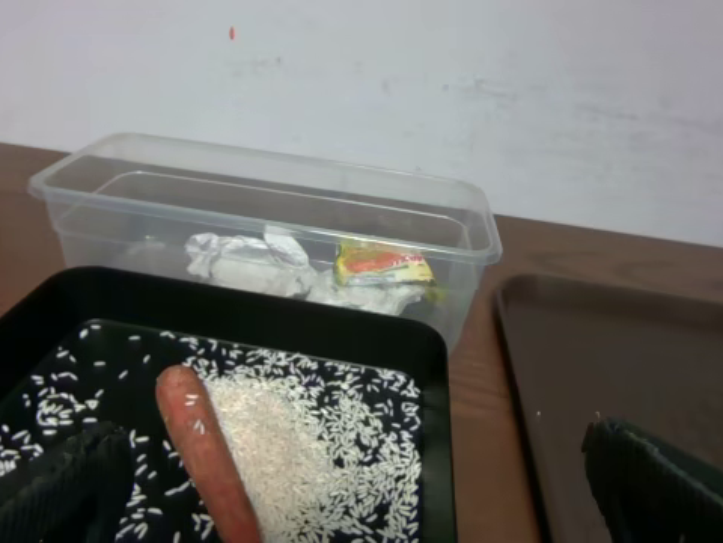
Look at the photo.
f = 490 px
### How far does pixel (115,58) lie from the point of view of this shot?
[a] 2.406 metres
[b] 1.164 metres
[c] 4.974 metres
[d] 0.563 metres
[d]

### How far does the carrot at (205,454) lie from the point of view of this shot?
[a] 0.249 metres
[b] 2.585 metres
[c] 1.186 metres
[d] 0.544 metres
[a]

### How far does pixel (410,370) lie from the point of view of this shot?
[a] 0.631 metres
[b] 0.347 metres
[c] 1.148 metres
[d] 2.088 metres
[b]

### How far does pixel (89,341) lie from the point of view of this shot?
[a] 0.186 metres
[b] 0.613 metres
[c] 1.113 metres
[d] 0.337 metres
[d]

